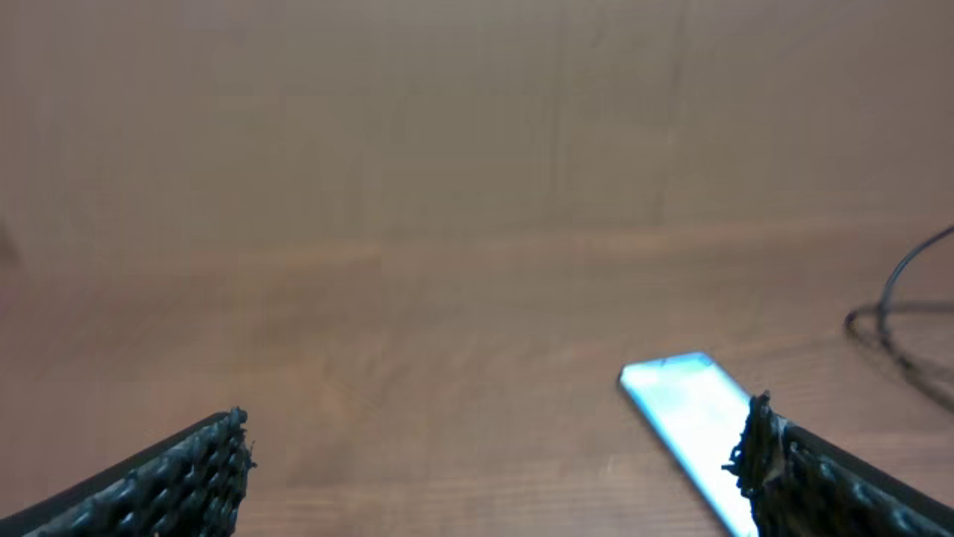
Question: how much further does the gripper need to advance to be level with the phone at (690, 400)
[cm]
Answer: 19.5 centimetres

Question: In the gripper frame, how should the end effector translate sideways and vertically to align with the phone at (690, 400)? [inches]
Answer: right: 5.9 inches; down: 6.3 inches

